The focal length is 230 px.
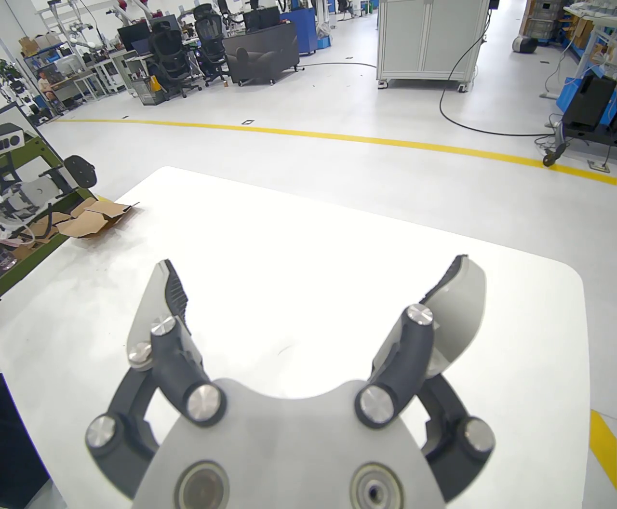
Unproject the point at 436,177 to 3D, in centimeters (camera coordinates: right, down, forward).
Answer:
(66.0, -31.2, 108.3)

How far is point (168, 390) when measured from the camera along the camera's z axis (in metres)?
0.062

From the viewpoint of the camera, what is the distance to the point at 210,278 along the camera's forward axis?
1.373 ft

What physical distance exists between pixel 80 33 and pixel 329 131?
571.7cm

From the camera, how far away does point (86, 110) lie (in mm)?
3868

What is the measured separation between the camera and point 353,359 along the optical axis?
0.968ft

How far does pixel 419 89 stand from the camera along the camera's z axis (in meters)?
1.769

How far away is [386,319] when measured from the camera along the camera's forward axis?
12.65 inches

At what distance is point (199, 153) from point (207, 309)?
5.731 ft

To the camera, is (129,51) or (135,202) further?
(129,51)

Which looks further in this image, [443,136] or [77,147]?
[77,147]

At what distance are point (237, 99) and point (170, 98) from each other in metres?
1.399

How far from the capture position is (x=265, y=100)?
226.8 centimetres

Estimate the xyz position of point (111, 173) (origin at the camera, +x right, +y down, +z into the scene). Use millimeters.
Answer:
(-1606, -580, 1871)

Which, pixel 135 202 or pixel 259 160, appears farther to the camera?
pixel 259 160

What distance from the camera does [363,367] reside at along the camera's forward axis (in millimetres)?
288

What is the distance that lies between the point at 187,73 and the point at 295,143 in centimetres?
272.8

